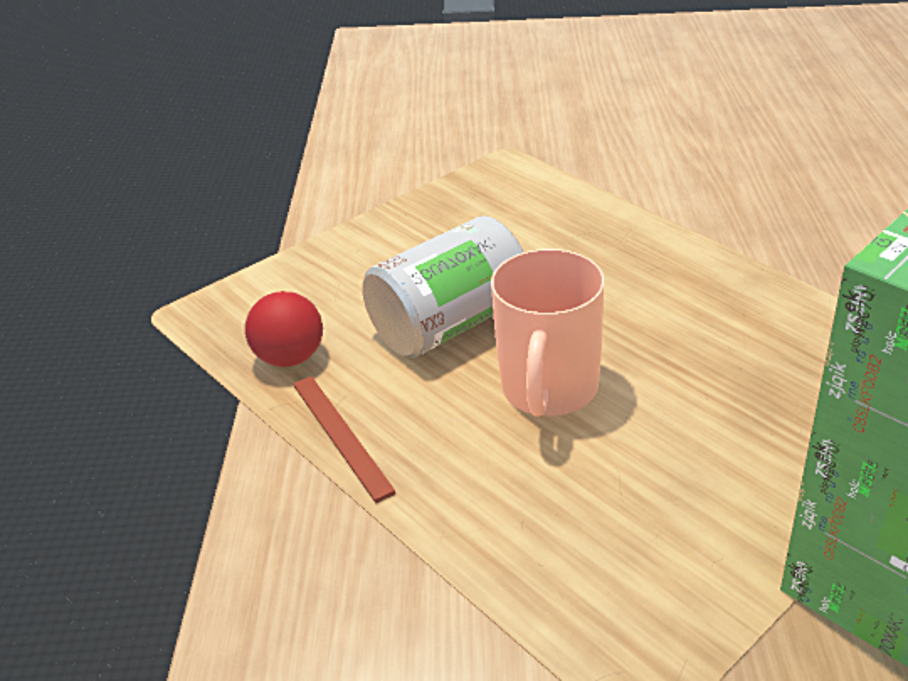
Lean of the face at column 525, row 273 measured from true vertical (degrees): 0
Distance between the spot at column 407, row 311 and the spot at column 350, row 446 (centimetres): 10.3
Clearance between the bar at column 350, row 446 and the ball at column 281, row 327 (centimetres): 1.3
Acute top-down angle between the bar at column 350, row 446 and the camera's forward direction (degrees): 26
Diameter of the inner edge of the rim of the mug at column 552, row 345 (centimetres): 7.3
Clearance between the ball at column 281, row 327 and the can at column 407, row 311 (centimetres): 3.4
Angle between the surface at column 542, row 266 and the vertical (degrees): 0
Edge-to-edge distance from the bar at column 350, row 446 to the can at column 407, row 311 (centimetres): 6.1
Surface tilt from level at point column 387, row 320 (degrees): 90
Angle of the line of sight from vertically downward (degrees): 52
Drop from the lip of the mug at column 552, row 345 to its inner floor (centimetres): 8.9
